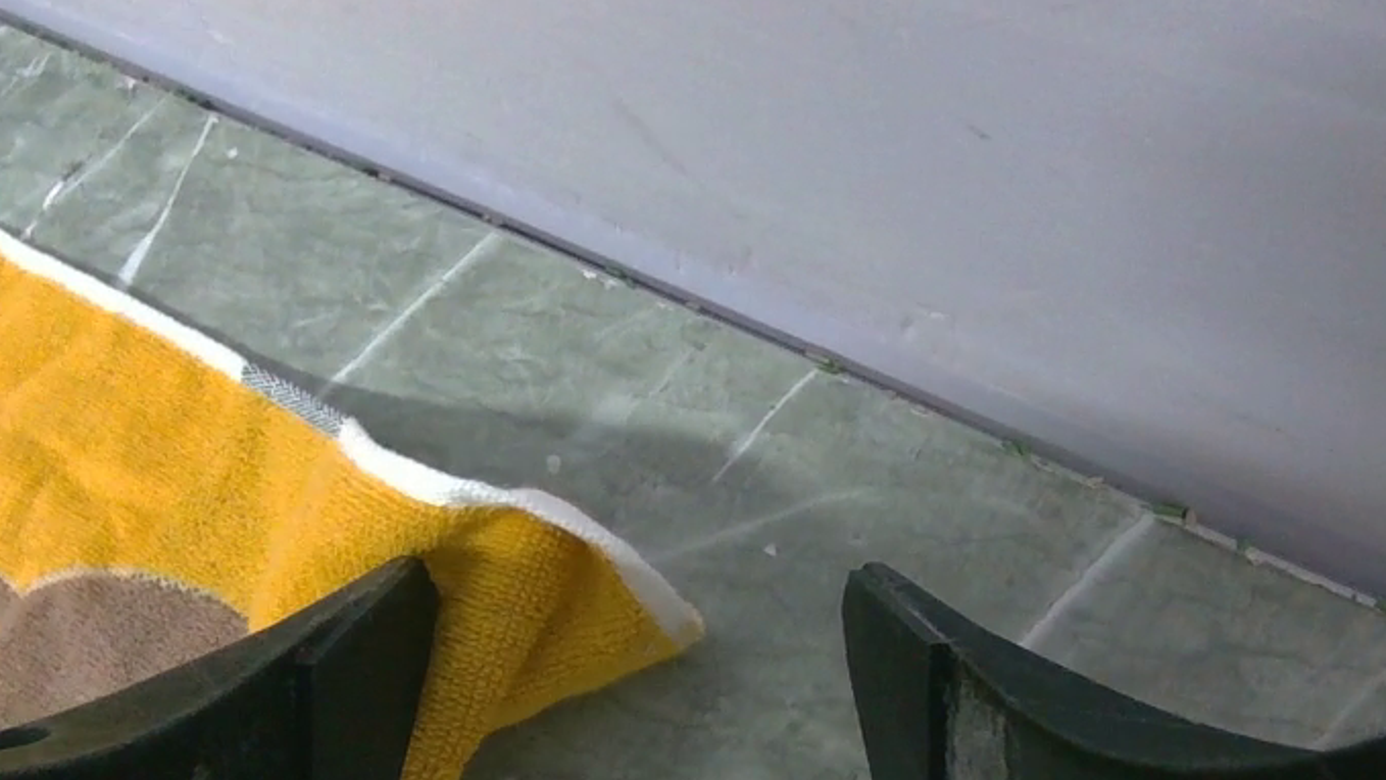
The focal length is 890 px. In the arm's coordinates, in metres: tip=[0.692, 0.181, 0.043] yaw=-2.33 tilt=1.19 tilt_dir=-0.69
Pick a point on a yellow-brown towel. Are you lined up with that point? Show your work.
Yellow-brown towel: pixel (80, 499)
Where the gripper would land if lowered straight down: (650, 593)
Gap right in the image: about -0.137 m
Gap up in the image: about 0.028 m
Image right, in the arm's axes = (cos(yaw), sin(yaw)) = (cos(-2.33), sin(-2.33)) = (-0.688, -0.725)
Image up, in the arm's axes = (-sin(yaw), cos(yaw)) = (0.725, -0.688)
Move = gap right * image right + gap up * image up = -0.137 * (-0.688, -0.725) + 0.028 * (0.725, -0.688) = (0.115, 0.080) m
Target = tip + move = (0.692, 0.181) + (0.115, 0.080) = (0.807, 0.261) m
Length of the move = sqrt(0.115^2 + 0.080^2) = 0.140 m
Lined up (within 0.02 m)? 0.140 >= 0.02, so no
